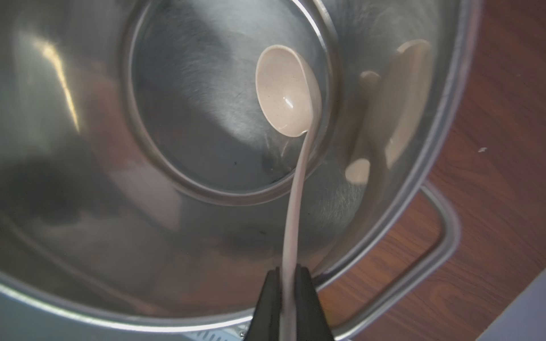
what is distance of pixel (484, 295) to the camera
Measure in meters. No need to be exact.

0.30 m.

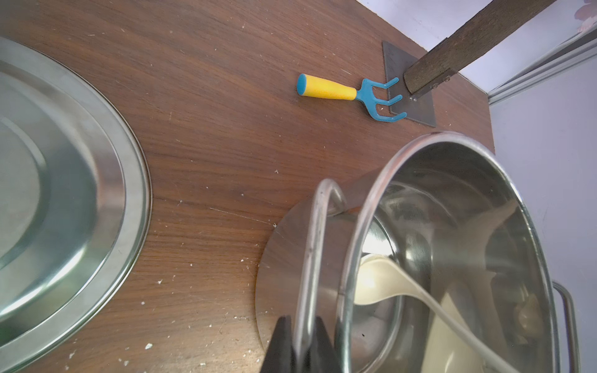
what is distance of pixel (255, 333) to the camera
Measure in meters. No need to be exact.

0.24 m.

